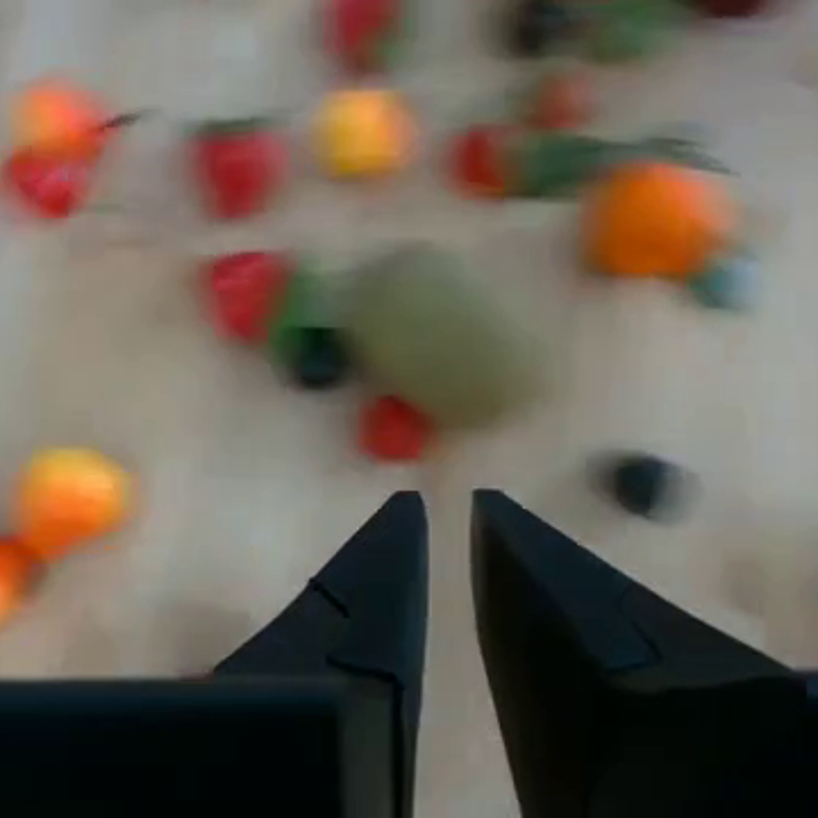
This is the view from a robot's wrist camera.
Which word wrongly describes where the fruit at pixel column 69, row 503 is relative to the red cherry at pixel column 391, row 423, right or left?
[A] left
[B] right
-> B
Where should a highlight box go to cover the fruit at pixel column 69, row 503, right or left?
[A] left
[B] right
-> A
